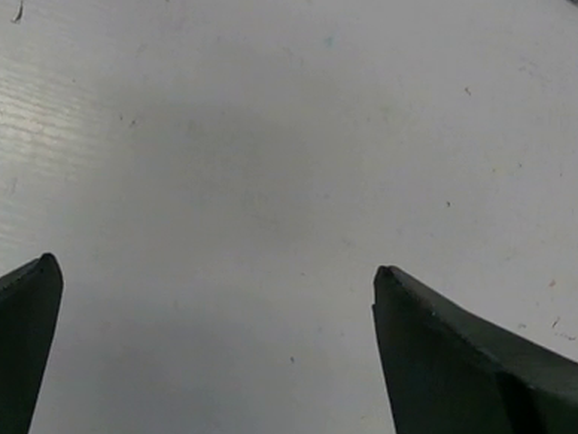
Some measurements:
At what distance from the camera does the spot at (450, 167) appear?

388 millimetres.

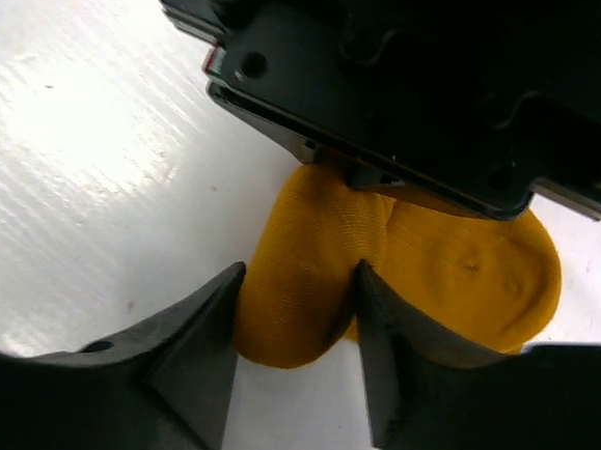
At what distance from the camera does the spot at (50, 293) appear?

130 millimetres.

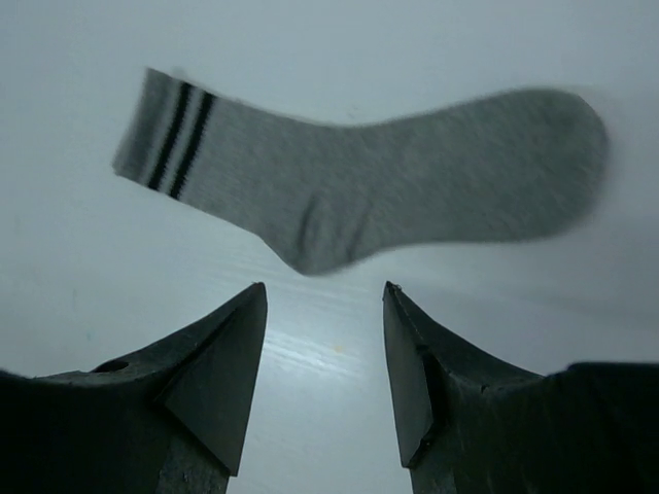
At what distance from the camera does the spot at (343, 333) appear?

263 millimetres.

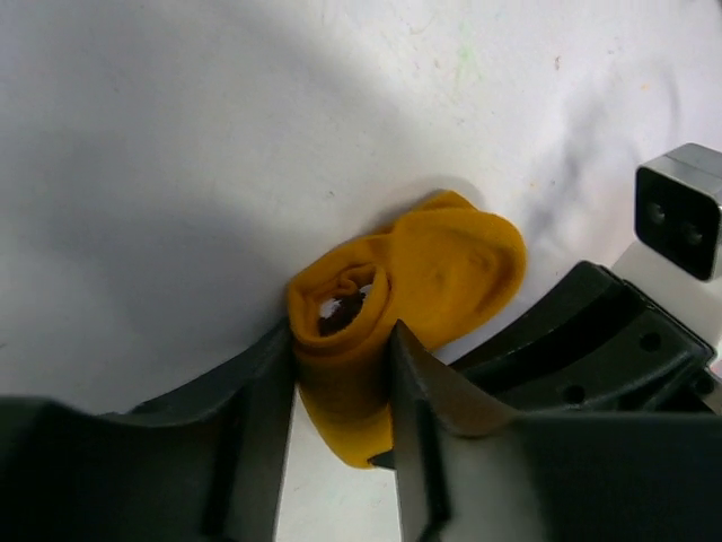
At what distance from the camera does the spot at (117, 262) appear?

105 millimetres.

